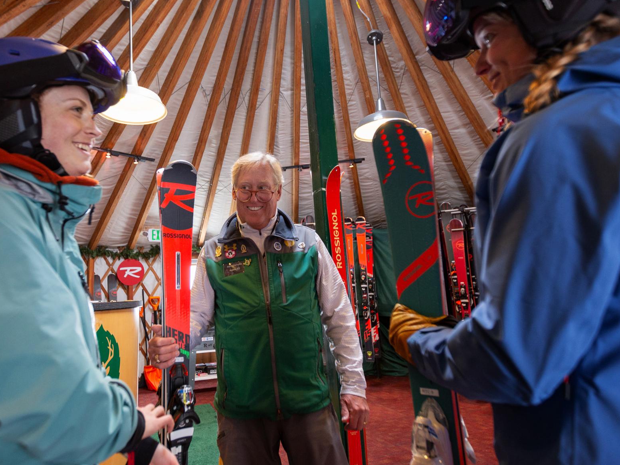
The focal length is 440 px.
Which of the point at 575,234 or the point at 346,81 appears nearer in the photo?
the point at 575,234

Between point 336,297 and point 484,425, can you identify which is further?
point 484,425

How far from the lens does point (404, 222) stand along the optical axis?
50.7 inches

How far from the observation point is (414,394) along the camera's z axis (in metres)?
1.30

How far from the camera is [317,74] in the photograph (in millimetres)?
1847

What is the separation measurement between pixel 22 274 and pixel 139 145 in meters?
5.15

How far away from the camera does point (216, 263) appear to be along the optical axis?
170 cm

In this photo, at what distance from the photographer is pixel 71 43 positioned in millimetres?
3736

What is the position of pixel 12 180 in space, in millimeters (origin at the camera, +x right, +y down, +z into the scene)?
(-584, -102, 789)

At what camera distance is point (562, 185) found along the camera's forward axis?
62 centimetres

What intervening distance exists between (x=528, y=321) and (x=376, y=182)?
677 centimetres

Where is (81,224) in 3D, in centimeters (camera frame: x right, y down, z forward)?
(-377, -12, 676)

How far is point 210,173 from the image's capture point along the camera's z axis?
6640 mm

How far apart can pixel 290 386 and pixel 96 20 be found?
368cm

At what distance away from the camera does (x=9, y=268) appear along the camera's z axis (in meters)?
0.63

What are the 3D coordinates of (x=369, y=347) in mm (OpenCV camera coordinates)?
(805, 1619, 6313)

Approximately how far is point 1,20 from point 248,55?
99.6 inches

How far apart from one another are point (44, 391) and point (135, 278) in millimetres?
7085

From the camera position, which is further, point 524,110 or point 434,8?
point 434,8

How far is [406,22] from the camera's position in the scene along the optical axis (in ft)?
16.0

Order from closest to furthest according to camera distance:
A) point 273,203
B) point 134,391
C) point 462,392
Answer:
1. point 462,392
2. point 273,203
3. point 134,391

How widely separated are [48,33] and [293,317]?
400 cm

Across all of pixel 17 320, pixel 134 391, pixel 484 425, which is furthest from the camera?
pixel 484 425
